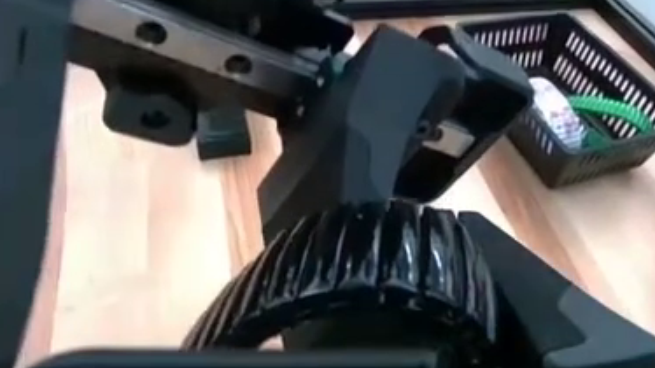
(1) farther from camera: the spot at pixel 72,337 than the spot at pixel 608,81?
Solution: No
(2) Now find how far the spot at pixel 608,81 is from the spot at pixel 564,305. Roughly is fine. Say it as you would aloud.
Solution: Forty-one centimetres
(3) The spot at pixel 564,305: less than 20 centimetres from camera?
Solution: Yes
(4) Please determine whether the spot at pixel 86,212 is closer to the camera than the spot at pixel 345,305.
Solution: No
